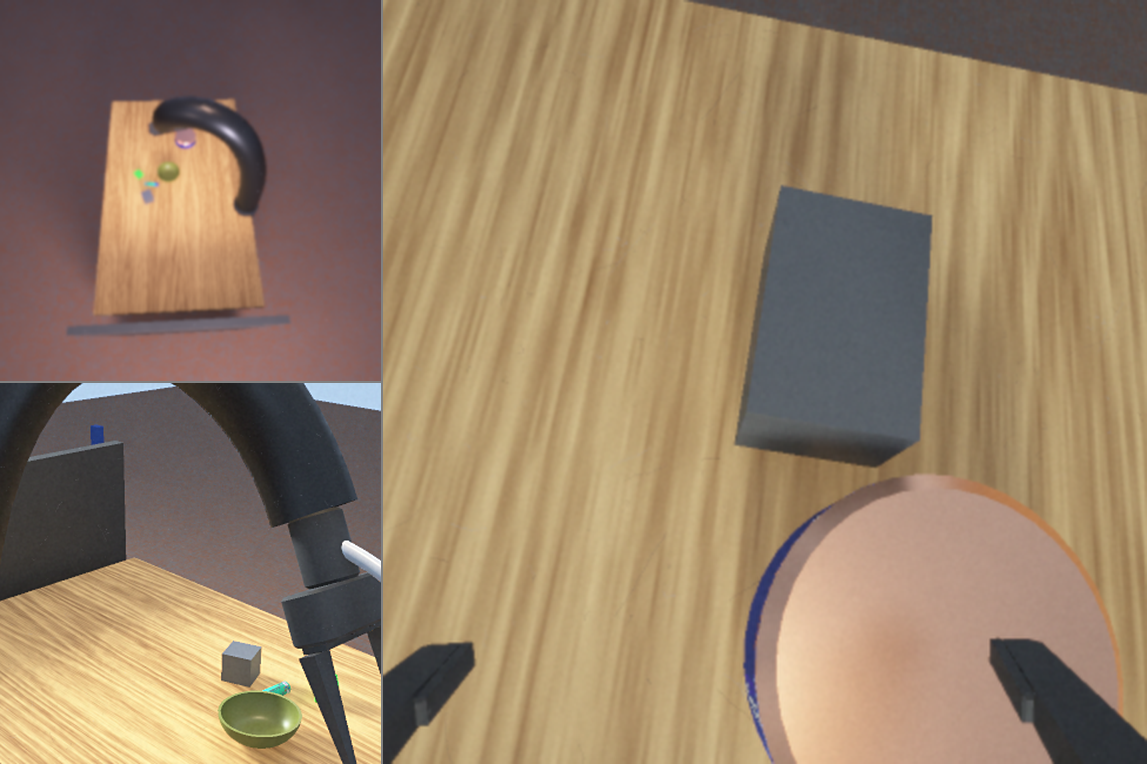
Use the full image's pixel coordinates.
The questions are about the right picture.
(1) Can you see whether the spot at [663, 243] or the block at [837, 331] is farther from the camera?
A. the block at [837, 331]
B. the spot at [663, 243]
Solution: B. the spot at [663, 243]
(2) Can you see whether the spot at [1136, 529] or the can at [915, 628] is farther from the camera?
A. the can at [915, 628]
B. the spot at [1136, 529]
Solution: B. the spot at [1136, 529]
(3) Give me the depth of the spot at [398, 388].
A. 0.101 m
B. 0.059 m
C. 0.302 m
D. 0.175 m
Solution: D. 0.175 m
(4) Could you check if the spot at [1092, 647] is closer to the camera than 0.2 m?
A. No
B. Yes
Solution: B. Yes
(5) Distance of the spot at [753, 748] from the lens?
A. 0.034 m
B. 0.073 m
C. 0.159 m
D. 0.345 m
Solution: C. 0.159 m
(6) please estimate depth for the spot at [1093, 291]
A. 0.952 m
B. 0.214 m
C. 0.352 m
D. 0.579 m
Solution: B. 0.214 m
